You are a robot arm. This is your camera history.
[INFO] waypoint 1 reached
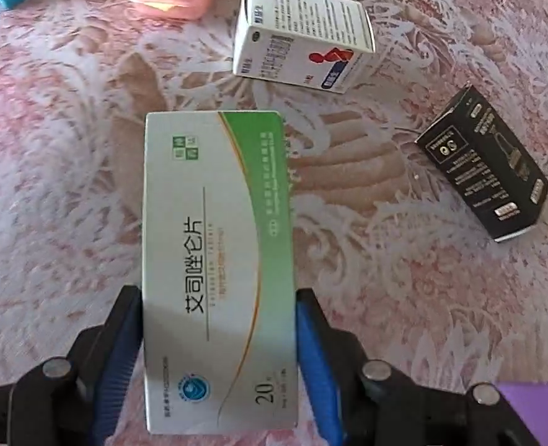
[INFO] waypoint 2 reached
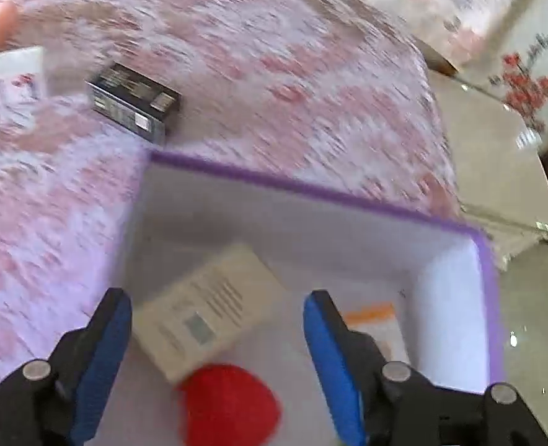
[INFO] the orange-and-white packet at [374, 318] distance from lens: 28.1 cm
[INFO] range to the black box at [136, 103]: 29.8 cm
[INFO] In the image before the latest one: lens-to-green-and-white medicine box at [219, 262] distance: 11.1 cm
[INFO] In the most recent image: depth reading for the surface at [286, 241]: 27.7 cm
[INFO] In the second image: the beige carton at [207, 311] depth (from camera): 22.3 cm
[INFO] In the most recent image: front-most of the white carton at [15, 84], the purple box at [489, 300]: The purple box
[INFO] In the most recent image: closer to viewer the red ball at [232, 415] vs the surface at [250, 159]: The red ball at [232, 415]
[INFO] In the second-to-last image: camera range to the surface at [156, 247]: 10.9 cm
